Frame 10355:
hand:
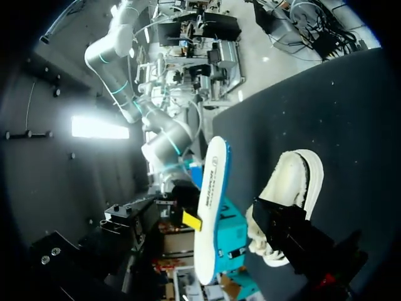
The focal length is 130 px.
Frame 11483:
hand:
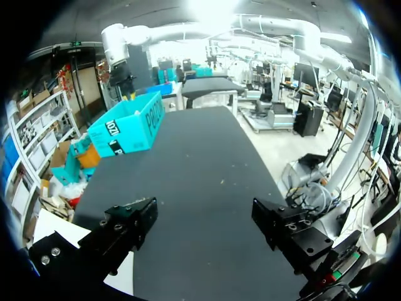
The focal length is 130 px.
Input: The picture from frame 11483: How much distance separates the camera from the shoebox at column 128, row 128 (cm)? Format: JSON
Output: {"estimate_cm": 43.7}
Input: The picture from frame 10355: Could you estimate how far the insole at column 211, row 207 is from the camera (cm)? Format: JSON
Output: {"estimate_cm": 15.9}
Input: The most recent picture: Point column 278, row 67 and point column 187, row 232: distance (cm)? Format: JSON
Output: {"estimate_cm": 225.4}
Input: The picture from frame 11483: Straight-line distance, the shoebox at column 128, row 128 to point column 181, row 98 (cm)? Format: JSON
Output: {"estimate_cm": 117.4}
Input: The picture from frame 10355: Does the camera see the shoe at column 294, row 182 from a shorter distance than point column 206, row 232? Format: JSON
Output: {"estimate": false}
